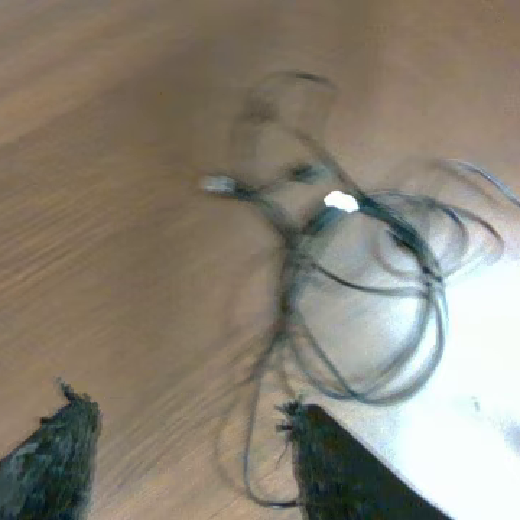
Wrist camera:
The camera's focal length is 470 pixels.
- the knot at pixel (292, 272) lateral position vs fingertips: Right by 7 centimetres
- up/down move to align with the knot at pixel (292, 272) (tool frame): Down by 11 centimetres
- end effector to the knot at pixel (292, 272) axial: 28 centimetres
